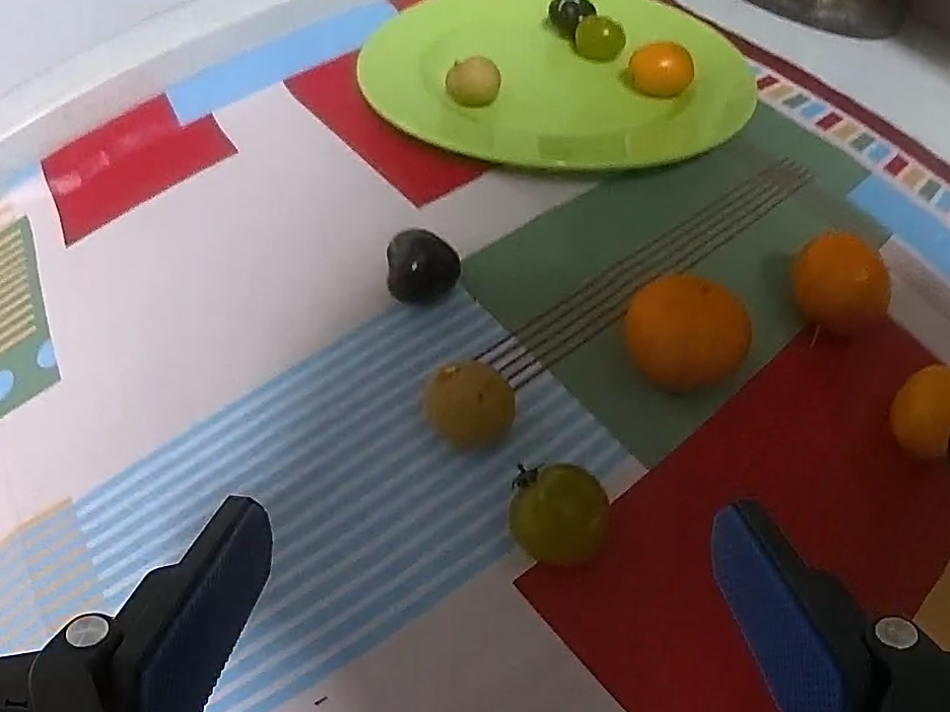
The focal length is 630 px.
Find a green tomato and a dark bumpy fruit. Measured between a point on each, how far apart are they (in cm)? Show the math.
Green tomato: at (557, 506), depth ≈ 16.1 cm
Dark bumpy fruit: at (422, 264), depth ≈ 22.0 cm
Gap across the image ≈ 8.2 cm
Depth gap = 22.0 − 16.1 = 5.9 cm
Straight-line distance = √(gap across the image² + depth gap²) = √(8.2² + 5.9²) = 10.1 cm
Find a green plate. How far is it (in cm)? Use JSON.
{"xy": [562, 113], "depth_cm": 30.7}
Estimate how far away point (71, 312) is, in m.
0.24
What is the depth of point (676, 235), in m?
0.26
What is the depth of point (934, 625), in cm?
15.0
